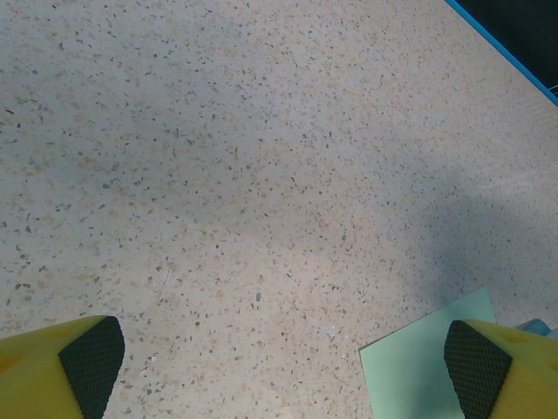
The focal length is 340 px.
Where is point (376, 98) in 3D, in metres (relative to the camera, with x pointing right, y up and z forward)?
(0.091, 0.103, 0.315)

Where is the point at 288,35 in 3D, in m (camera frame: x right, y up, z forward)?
(0.007, 0.140, 0.273)

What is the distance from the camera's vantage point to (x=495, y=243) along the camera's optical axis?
14.87 inches

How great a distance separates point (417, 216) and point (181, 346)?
9.16 inches

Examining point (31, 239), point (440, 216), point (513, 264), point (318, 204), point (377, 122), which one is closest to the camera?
point (31, 239)

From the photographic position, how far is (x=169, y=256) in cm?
19.1

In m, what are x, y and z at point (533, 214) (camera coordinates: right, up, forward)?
(0.334, -0.007, 0.442)

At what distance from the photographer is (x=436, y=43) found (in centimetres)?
39.6

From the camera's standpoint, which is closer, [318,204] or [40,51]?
[40,51]

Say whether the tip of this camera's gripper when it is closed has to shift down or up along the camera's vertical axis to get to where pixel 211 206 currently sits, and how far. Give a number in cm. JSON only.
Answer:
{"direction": "up", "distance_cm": 3.6}

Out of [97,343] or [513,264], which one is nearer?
[97,343]

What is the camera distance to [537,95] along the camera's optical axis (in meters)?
0.530

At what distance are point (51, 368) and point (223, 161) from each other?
0.547ft

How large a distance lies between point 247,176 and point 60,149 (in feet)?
0.349

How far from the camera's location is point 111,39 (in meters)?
0.197

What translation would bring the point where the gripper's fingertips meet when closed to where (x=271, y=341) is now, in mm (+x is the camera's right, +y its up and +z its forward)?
(-6, -49, 120)

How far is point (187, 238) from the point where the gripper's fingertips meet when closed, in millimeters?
120

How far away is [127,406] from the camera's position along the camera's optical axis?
6.55 inches

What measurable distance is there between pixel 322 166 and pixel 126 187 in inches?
5.60

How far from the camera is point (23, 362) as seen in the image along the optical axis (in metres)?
0.067

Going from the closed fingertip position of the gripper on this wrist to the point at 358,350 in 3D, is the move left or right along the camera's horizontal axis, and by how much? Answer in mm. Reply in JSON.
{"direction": "right", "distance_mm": 57}

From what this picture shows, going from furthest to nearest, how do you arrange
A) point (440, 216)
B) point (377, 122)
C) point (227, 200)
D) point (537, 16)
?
point (537, 16)
point (440, 216)
point (377, 122)
point (227, 200)

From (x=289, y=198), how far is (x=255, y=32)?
0.423 feet

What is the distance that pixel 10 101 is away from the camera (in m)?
0.166

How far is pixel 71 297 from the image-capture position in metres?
0.163

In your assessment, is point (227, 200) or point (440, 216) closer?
point (227, 200)

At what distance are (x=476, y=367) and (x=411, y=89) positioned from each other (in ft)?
1.076
